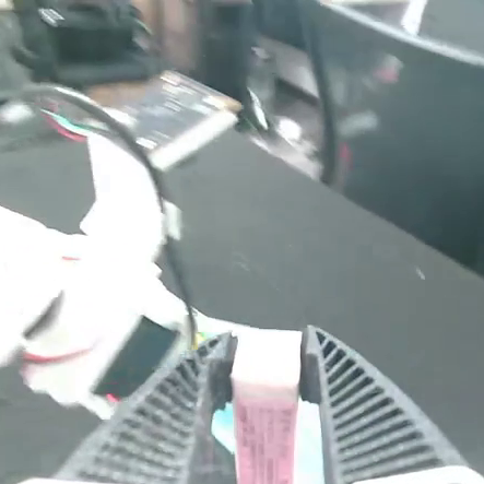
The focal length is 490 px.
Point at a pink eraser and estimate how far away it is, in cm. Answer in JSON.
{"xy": [267, 443], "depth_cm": 12.9}
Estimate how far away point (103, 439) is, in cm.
8.6
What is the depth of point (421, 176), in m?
0.712
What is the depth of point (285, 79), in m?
2.296
